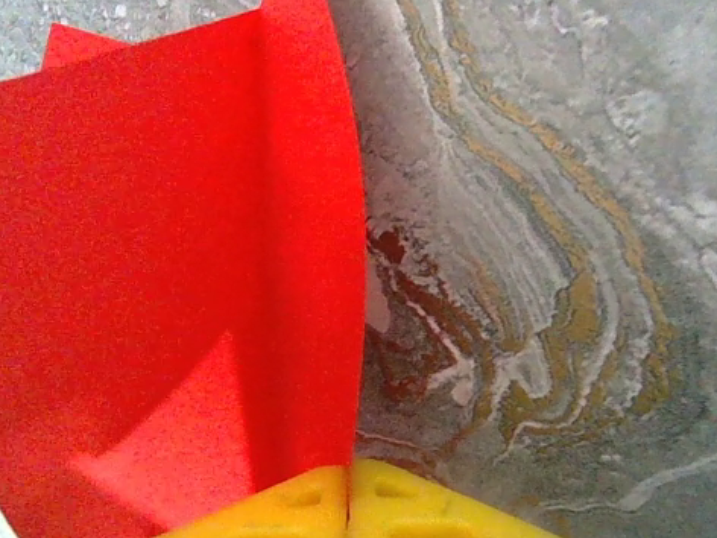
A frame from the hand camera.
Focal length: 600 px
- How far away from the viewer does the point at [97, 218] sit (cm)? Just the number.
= 10.0
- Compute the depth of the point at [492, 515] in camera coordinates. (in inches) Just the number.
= 2.9
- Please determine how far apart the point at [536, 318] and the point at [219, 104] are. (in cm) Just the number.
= 6.4
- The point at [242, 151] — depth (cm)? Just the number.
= 10.5
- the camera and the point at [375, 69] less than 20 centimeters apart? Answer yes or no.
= Yes.
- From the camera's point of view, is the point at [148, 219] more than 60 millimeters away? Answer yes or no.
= Yes.
